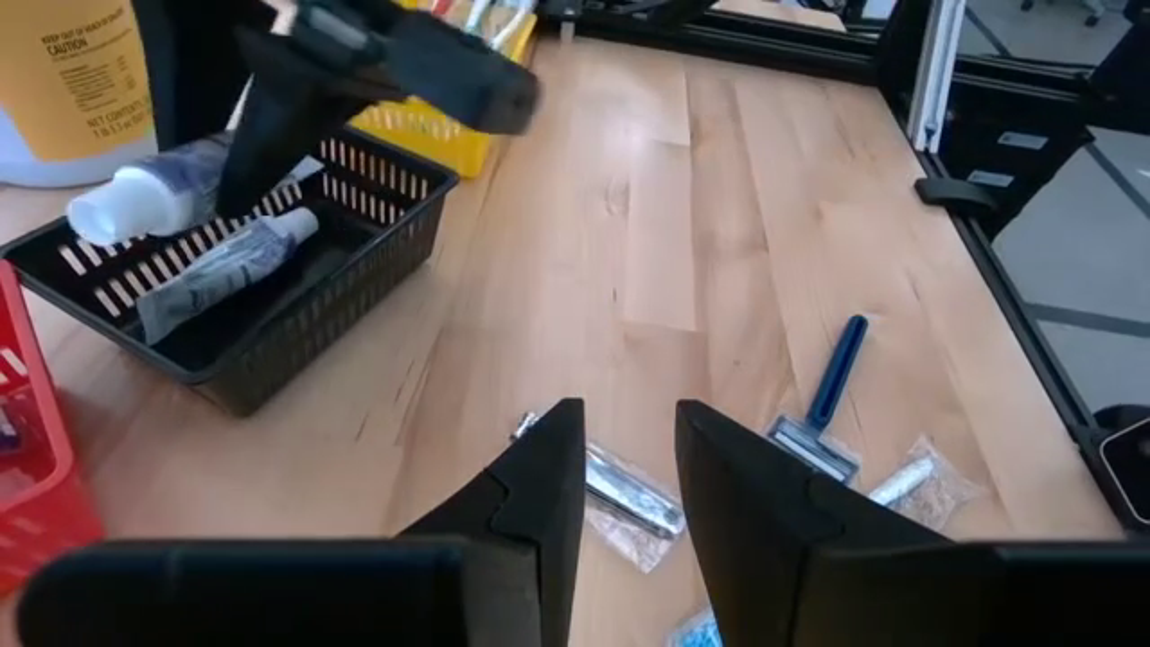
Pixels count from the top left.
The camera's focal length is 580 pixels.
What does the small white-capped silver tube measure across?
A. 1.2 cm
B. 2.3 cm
B

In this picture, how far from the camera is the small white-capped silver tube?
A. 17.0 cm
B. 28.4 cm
A

